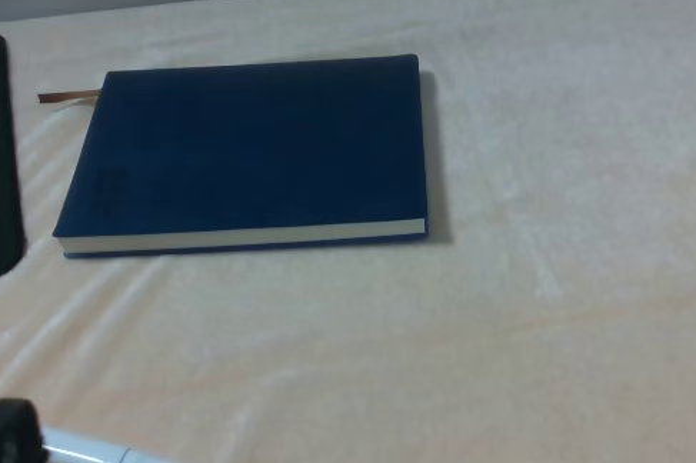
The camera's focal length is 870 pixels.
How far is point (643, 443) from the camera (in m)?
0.390
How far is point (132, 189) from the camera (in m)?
0.511
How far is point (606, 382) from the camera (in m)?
0.414
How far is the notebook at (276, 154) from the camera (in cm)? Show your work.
True size ≈ 20.8 cm
Endpoints: (78, 166), (422, 146)
Size in the image = sqrt((422 - 78)^2 + (166 - 146)^2) = 345 px
Depth = focal length * true size / size in the image = 870 * 20.8 / 345 = 52.5 cm
